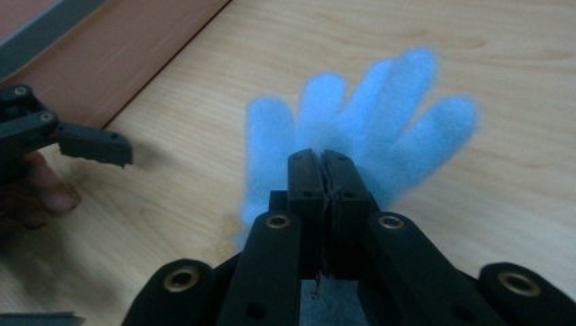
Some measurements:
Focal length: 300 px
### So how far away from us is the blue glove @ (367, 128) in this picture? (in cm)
18.3cm

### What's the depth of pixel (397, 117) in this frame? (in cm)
18.6cm

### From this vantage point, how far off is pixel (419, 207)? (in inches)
6.5in

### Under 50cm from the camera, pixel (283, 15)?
Yes

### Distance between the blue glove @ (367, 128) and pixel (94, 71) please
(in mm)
204mm

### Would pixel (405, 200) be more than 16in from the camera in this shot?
No

